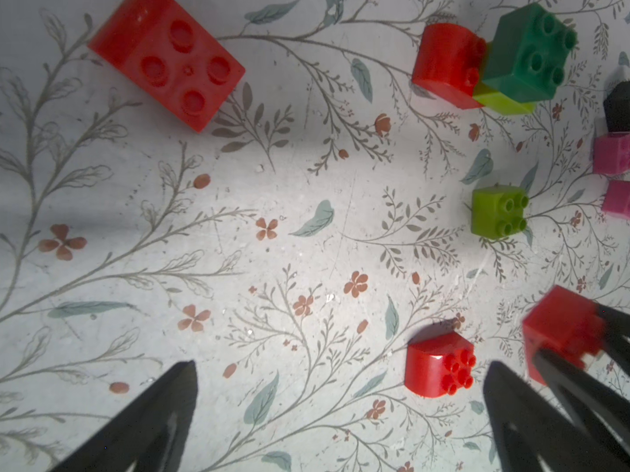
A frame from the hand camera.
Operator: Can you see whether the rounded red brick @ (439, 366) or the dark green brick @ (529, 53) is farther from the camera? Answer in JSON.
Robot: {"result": "rounded red brick"}
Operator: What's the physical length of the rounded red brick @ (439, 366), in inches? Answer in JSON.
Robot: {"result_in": 2.1}
